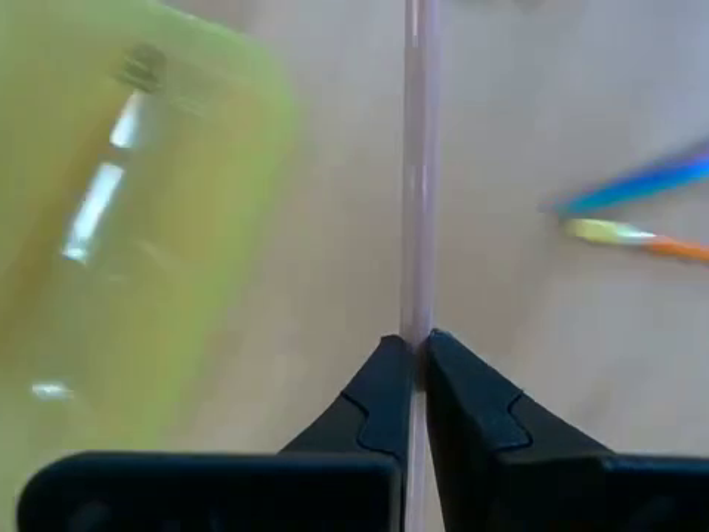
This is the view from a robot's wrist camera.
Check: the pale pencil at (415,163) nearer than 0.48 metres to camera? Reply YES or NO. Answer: YES
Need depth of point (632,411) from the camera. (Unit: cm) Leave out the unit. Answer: 24.8
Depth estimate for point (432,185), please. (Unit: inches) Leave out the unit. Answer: 9.3
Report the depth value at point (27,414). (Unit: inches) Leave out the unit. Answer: 9.5
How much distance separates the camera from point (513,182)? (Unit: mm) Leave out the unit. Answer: 237
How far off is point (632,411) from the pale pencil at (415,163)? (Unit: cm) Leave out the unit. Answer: 17.2
